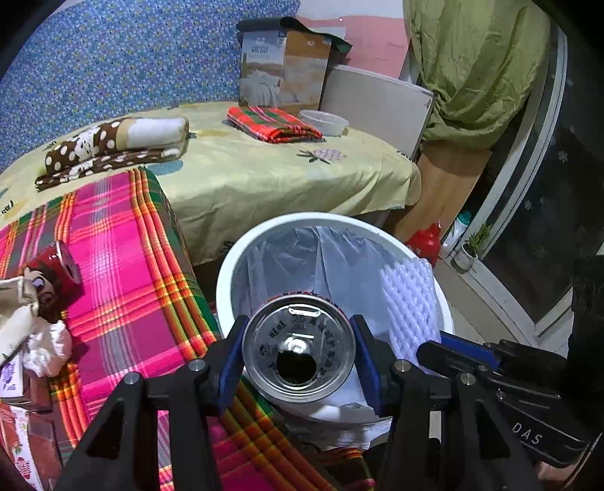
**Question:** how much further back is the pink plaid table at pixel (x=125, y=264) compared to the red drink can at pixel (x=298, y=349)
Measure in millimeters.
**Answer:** ~92 millimetres

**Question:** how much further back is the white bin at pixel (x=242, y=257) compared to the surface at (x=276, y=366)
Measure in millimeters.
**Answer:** ~130 millimetres

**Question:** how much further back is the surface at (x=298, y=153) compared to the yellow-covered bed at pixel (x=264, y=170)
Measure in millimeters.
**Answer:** ~123 millimetres

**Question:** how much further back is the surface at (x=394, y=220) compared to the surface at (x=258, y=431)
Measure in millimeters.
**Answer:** ~954 millimetres

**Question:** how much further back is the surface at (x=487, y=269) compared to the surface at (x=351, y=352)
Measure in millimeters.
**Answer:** ~758 millimetres

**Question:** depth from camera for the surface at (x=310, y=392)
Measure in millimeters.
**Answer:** ~91 millimetres

